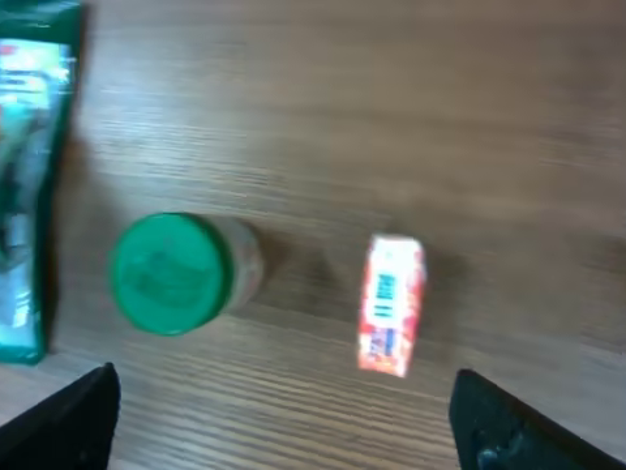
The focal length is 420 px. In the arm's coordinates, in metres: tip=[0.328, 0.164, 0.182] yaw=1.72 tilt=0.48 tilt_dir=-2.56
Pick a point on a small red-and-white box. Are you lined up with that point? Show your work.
Small red-and-white box: pixel (394, 303)
Spot straight below the gripper: (346, 287)
Offset right in the image ≈ 0.029 m
Offset up in the image ≈ -0.001 m
Image right, in the arm's axes = (cos(yaw), sin(yaw)) = (cos(1.72), sin(1.72)) = (-0.149, 0.989)
Image up, in the arm's axes = (-sin(yaw), cos(yaw)) = (-0.989, -0.149)
Move = offset right · image right + offset up · image up = 0.029 · (-0.149, 0.989) + (-0.001) · (-0.989, -0.149) = (-0.003, 0.029) m
New position = tip + move = (0.328, 0.164) + (-0.003, 0.029) = (0.325, 0.193) m
Distance to move = √((-0.003)² + 0.029²) = 0.029 m
Lined up (within 0.02 m)? 0.029 ≥ 0.02, so no
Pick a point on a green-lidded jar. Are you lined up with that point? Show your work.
Green-lidded jar: pixel (174, 272)
Spot straight below the gripper: (346, 287)
Offset right in the image ≈ -0.084 m
Offset up in the image ≈ 0.016 m
Image right, in the arm's axes = (cos(yaw), sin(yaw)) = (cos(1.72), sin(1.72)) = (-0.149, 0.989)
Image up, in the arm's axes = (-sin(yaw), cos(yaw)) = (-0.989, -0.149)
Move = offset right · image right + offset up · image up = -0.084 · (-0.149, 0.989) + 0.016 · (-0.989, -0.149) = (-0.003, -0.085) m
New position = tip + move = (0.328, 0.164) + (-0.003, -0.085) = (0.325, 0.079) m
Distance to move = √((-0.003)² + (-0.085)²) = 0.085 m
Lined up (within 0.02 m)? 0.085 ≥ 0.02, so no
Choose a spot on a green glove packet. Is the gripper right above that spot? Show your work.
Green glove packet: pixel (29, 156)
Spot straight below the gripper: (346, 287)
Offset right in the image ≈ -0.239 m
Offset up in the image ≈ 0.094 m
Image right, in the arm's axes = (cos(yaw), sin(yaw)) = (cos(1.72), sin(1.72)) = (-0.149, 0.989)
Image up, in the arm's axes = (-sin(yaw), cos(yaw)) = (-0.989, -0.149)
Move = offset right · image right + offset up · image up = -0.239 · (-0.149, 0.989) + 0.094 · (-0.989, -0.149) = (-0.057, -0.250) m
New position = tip + move = (0.328, 0.164) + (-0.057, -0.250) = (0.271, -0.086) m
Distance to move = √((-0.057)² + (-0.250)²) = 0.256 m
Lined up (within 0.02 m)? 0.256 ≥ 0.02, so no
